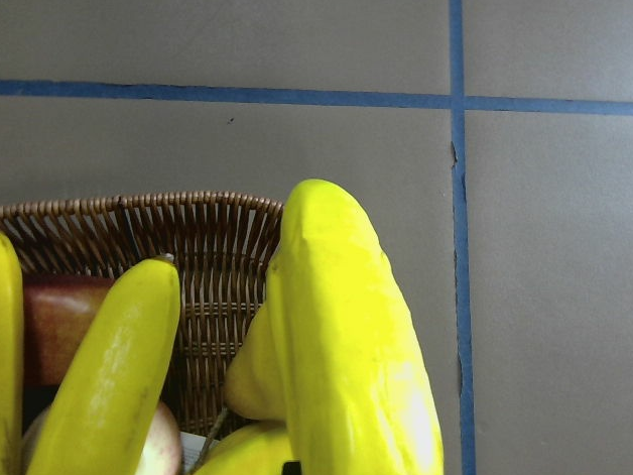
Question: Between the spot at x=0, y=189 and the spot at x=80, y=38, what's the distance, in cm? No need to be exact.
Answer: About 11 centimetres

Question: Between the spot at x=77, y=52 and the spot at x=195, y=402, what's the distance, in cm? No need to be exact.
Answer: About 23 centimetres

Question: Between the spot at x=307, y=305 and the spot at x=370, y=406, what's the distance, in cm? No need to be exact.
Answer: About 4 centimetres

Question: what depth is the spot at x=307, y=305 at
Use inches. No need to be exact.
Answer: About 6 inches

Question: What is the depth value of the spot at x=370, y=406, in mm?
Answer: About 118 millimetres

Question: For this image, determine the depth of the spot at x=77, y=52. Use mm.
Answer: About 295 millimetres

